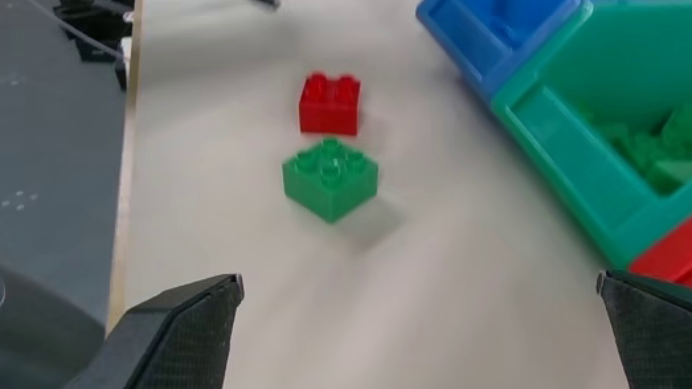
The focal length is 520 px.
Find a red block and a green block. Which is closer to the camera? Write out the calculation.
Red block: at (328, 110), depth ≈ 28.7 cm
Green block: at (331, 176), depth ≈ 24.4 cm
Comparison: 24.4 < 28.7
Closer to the camera: green block
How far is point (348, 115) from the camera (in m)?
0.29
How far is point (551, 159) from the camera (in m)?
0.24
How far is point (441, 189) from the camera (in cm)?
27.5
